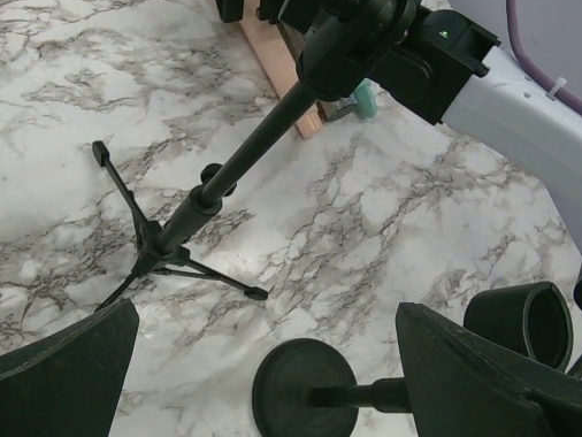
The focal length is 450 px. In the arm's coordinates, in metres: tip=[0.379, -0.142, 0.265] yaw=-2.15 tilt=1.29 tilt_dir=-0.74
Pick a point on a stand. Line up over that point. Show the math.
Stand: at (306, 393)
Going straight down, the gripper lands at: (127, 385)
Offset right in the image ≈ 0.154 m
Offset up in the image ≈ -0.002 m
Image right, in the arm's axes = (cos(yaw), sin(yaw)) = (cos(-2.15), sin(-2.15)) = (-0.547, -0.837)
Image up, in the arm's axes = (-sin(yaw), cos(yaw)) = (0.837, -0.547)
Move = offset right * image right + offset up * image up = 0.154 * (-0.547, -0.837) + (-0.002) * (0.837, -0.547) = (-0.086, -0.128) m
New position = tip + move = (0.379, -0.142) + (-0.086, -0.128) = (0.293, -0.270) m
Length of the move = sqrt((-0.086)^2 + (-0.128)^2) = 0.154 m
Already lined up (within 0.02 m)? 0.154 >= 0.02, so no
